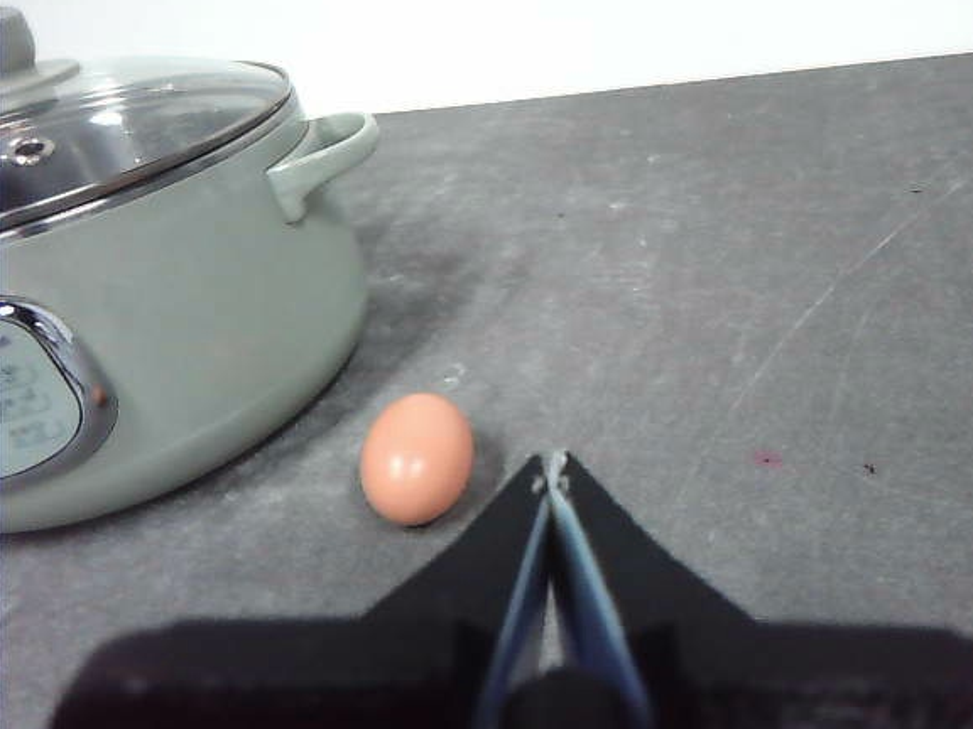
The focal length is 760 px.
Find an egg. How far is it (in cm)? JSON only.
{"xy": [416, 458], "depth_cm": 28.2}
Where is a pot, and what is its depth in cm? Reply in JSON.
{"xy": [166, 345], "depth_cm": 29.1}
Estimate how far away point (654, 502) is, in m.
0.291
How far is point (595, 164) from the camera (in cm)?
59.9
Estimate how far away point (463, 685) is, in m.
0.061
